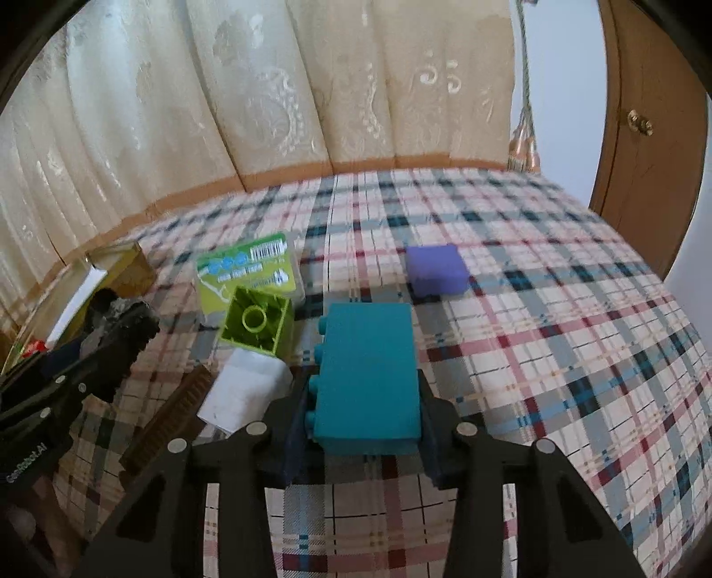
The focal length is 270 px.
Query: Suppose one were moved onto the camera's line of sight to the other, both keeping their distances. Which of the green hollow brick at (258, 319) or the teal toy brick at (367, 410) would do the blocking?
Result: The teal toy brick.
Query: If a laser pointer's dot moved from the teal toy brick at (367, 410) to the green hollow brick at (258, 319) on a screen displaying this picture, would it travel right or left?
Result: Left.
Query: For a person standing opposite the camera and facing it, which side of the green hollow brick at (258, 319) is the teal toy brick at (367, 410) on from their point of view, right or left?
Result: Left.
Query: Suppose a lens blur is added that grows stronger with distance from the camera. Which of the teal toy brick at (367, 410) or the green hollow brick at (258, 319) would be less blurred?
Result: The teal toy brick.
